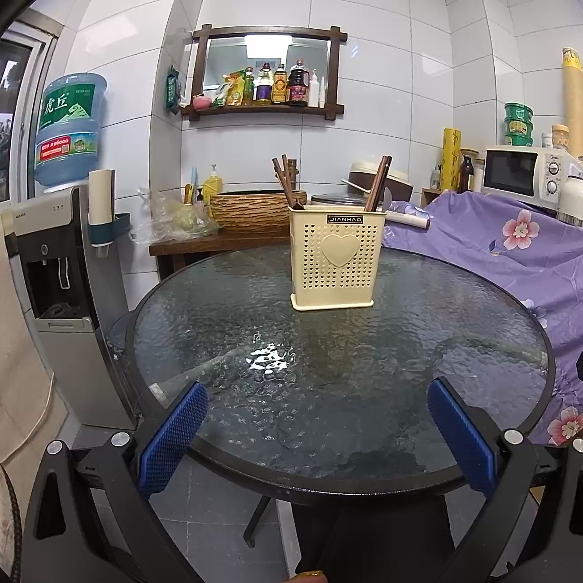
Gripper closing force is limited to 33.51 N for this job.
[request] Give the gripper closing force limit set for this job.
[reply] 33.51 N
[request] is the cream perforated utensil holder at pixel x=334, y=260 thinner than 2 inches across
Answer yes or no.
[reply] no
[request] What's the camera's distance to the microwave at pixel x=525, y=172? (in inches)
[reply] 30.6 inches
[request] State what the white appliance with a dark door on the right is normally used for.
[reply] Heating food
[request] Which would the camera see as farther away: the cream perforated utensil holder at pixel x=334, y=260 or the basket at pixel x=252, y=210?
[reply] the basket
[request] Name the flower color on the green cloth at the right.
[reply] The cloth is purple, not green, and its flowers are pink.
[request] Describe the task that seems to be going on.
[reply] The gripper seems to be about to handle the chopstick holder or its contents on the glass table.
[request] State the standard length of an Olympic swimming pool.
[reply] 50 meters
